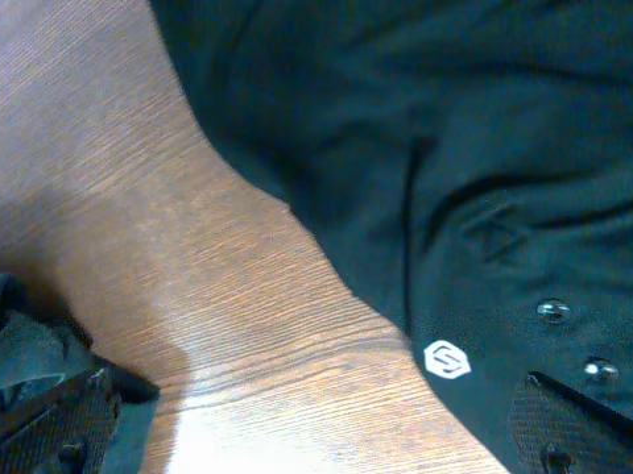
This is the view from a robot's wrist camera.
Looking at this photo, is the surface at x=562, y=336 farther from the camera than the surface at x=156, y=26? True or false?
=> false
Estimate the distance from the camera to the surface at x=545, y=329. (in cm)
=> Roughly 20.5 centimeters.
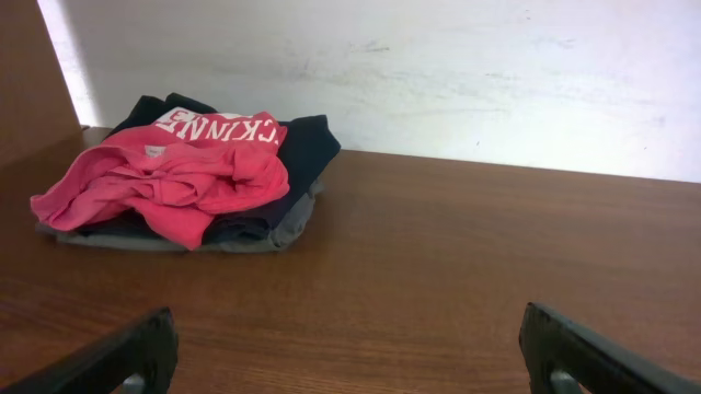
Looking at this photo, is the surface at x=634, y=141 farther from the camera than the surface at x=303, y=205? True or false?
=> true
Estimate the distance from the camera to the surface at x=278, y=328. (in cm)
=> Roughly 29.4 centimeters.
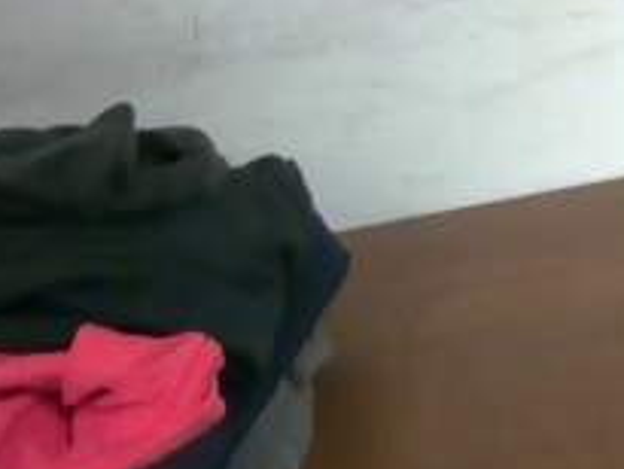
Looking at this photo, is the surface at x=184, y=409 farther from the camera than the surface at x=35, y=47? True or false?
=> false
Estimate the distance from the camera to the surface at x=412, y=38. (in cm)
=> Roughly 59.1 centimeters.
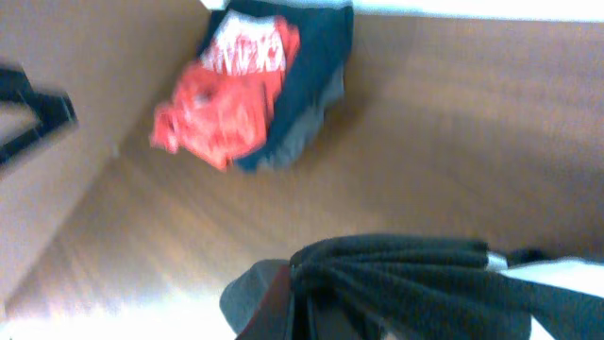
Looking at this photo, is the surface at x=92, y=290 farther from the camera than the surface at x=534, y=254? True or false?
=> true
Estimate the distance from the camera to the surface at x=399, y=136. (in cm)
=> Roughly 38.0 centimeters.
